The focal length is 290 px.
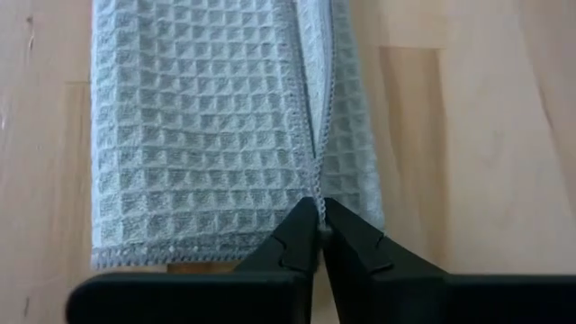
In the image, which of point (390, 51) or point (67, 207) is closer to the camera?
point (67, 207)

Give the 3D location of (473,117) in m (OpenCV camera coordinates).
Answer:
(0.084, -0.022, 0.132)

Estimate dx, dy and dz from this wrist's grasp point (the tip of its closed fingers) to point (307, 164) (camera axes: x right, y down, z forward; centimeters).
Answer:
(-0.4, -1.9, 0.1)

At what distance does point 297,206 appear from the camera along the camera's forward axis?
96 mm

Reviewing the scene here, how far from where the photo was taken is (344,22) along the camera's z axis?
0.126m

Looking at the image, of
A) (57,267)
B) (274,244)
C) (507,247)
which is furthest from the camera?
(507,247)

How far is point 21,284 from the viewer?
9.6 cm

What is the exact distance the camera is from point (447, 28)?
14.1 cm

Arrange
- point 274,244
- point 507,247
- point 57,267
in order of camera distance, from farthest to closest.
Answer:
1. point 507,247
2. point 57,267
3. point 274,244

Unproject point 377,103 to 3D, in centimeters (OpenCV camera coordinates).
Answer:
(3.8, -2.7, 12.7)

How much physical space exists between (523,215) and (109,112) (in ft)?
0.559

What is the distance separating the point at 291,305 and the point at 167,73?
0.104m

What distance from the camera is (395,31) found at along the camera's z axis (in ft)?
0.451

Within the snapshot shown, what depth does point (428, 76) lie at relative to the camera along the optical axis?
134 mm

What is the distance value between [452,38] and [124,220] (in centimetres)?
16.2

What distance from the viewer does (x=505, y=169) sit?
0.128 m

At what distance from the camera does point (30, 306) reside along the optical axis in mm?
95

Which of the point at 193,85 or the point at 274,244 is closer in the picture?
the point at 274,244

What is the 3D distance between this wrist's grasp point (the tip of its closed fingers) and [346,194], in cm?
1.4

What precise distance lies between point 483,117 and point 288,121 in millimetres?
91

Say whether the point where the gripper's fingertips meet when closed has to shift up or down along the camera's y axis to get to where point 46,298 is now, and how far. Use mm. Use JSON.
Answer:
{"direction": "down", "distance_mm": 25}

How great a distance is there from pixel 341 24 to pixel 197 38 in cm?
6.1

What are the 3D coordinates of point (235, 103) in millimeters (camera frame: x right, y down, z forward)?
(-22, -24, 114)

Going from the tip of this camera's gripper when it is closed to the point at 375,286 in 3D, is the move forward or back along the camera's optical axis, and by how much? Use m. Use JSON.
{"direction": "back", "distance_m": 0.056}

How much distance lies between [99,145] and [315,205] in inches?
3.05

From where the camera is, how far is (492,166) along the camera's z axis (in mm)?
127
